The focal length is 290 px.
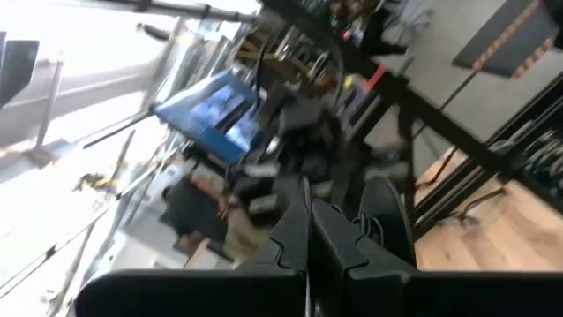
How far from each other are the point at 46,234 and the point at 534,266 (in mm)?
4340

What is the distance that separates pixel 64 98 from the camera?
9.651 ft

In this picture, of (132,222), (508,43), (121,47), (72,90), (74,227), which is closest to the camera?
(508,43)

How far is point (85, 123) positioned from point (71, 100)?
19.16 inches

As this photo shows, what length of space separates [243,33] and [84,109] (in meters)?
2.495

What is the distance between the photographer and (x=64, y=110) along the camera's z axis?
3067mm

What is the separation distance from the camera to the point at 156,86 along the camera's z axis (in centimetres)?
439.1

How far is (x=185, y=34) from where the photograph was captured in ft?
13.809

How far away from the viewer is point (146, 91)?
4332mm

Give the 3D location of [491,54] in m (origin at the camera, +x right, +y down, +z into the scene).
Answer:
(1.609, -0.796, 2.156)

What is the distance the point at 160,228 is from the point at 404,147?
215.12 inches

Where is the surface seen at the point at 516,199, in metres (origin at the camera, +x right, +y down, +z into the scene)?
(0.413, 0.071, 0.491)

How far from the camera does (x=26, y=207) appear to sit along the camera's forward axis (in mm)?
2965

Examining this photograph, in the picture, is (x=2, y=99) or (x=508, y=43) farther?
(x=508, y=43)

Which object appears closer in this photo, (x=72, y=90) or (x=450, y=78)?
(x=450, y=78)

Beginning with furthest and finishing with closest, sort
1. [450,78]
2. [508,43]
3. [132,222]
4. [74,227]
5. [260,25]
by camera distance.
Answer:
1. [132,222]
2. [260,25]
3. [74,227]
4. [450,78]
5. [508,43]

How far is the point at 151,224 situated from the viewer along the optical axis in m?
5.081

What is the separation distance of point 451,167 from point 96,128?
13.695 feet

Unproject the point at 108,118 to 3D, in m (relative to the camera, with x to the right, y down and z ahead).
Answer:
(-2.340, -0.535, 3.855)

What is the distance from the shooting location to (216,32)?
4.384m

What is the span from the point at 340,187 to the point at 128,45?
3.922 m

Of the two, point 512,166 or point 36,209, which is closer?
point 512,166

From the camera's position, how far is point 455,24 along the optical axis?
3.093 meters
